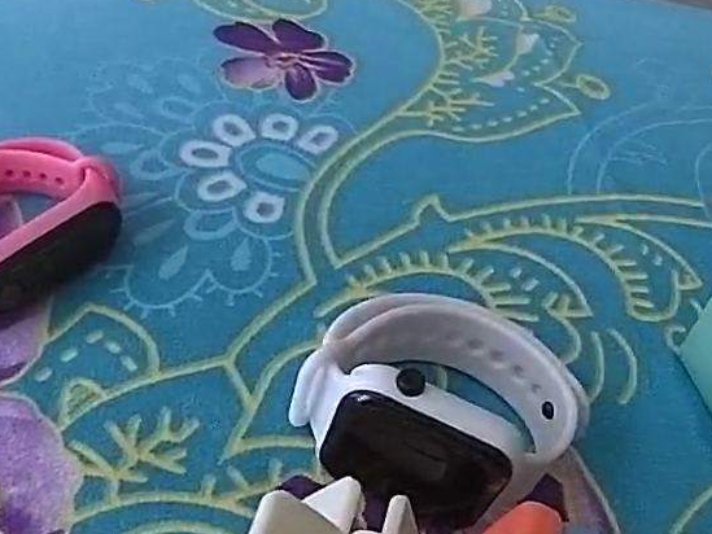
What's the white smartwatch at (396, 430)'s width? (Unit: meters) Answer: Best guess: 0.052 meters.
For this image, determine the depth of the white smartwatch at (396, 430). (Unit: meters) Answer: Maybe 0.148 meters.
